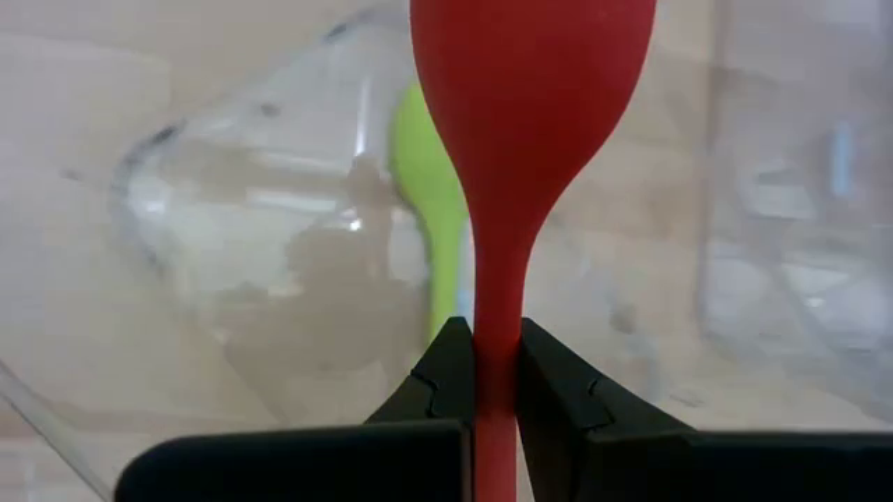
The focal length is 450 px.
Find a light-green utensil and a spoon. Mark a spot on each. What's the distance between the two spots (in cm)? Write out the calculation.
Light-green utensil: pixel (423, 169), depth ~ 18.9 cm
Spoon: pixel (528, 63), depth ~ 7.5 cm
Offset in the image plane ~ 2.4 cm
Depth offset = 18.9 - 7.5 = 11.4 cm
Straight-line distance = sqrt(offset in the image plane**2 + depth offset**2) = sqrt(2.4**2 + 11.4**2) = 11.6 cm
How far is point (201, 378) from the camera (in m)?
0.170
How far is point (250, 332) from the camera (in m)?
0.174
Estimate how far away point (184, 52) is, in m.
0.167
